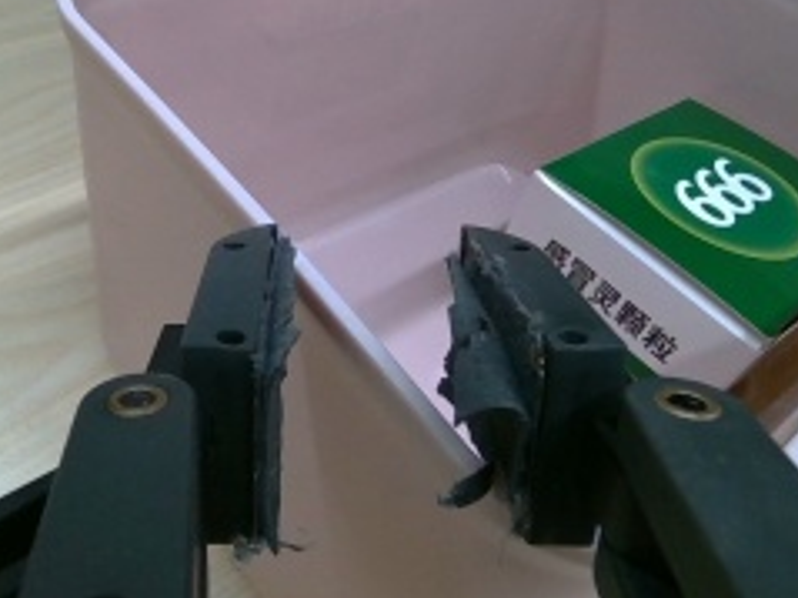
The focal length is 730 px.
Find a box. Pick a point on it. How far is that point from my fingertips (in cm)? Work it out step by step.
Where the fingertips would meet: pixel (372, 302), depth ≈ 11.4 cm
Box: pixel (706, 238), depth ≈ 19.8 cm
Forward = object depth - fingertip depth = 19.8 - 11.4 = 8.4 cm
Right of the fingertips ≈ 9.9 cm
Down from the fingertips ≈ -1.2 cm
Total distance = sqrt(forward^2 + right^2 + down^2) = sqrt(8.4^2 + 9.9^2 + (-1.2)^2) = 13.0 cm
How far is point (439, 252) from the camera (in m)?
0.29
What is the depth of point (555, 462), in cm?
7.7
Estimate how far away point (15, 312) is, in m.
0.24
